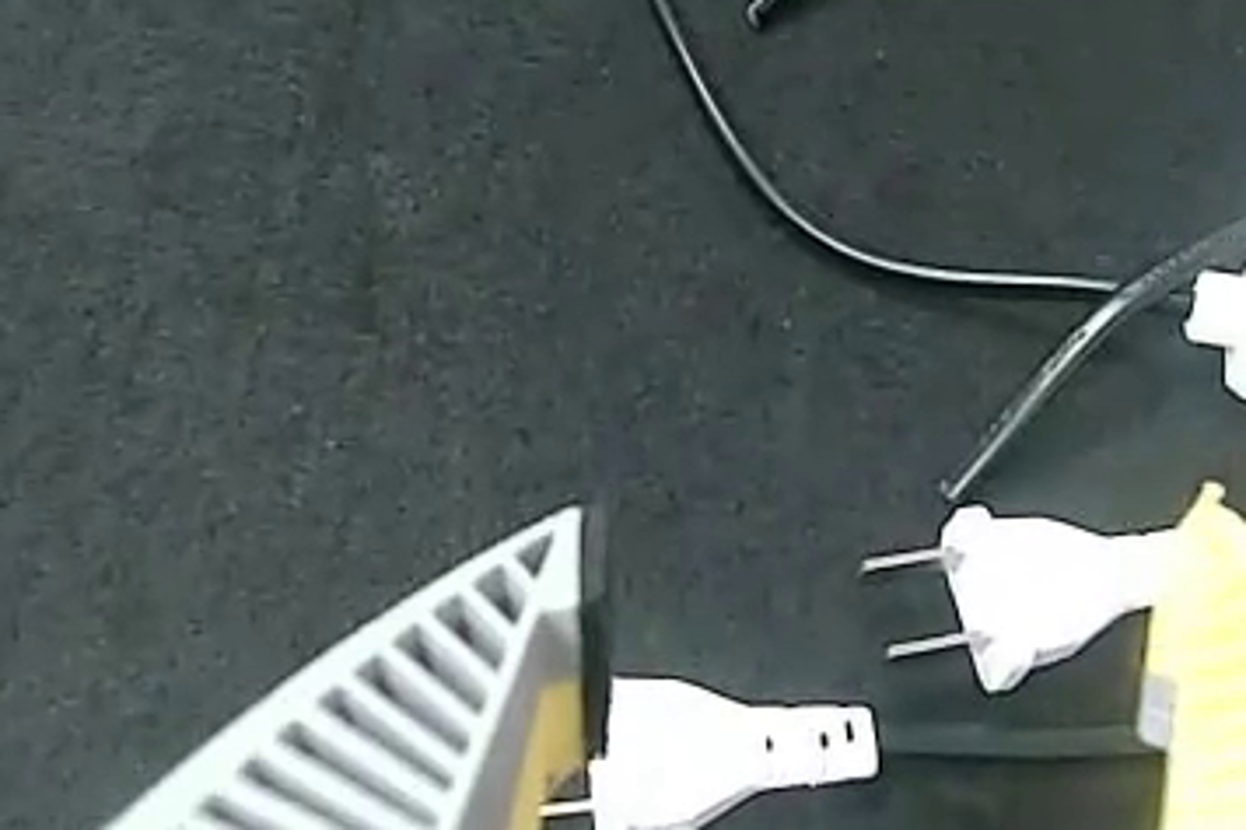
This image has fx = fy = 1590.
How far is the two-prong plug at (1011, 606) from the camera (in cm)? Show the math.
Actual span ≈ 2.5 cm
Endpoints: (1000, 696), (1023, 516)
Span in pixels = √((1023 - 1000)² + (696 - 516)²) = 181 px
Distance from the camera = focal length × actual span / span in pixels = 1590 × 2.5 / 181 = 22.0 cm
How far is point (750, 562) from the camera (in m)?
0.227
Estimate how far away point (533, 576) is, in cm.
12.0
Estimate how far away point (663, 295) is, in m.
0.249
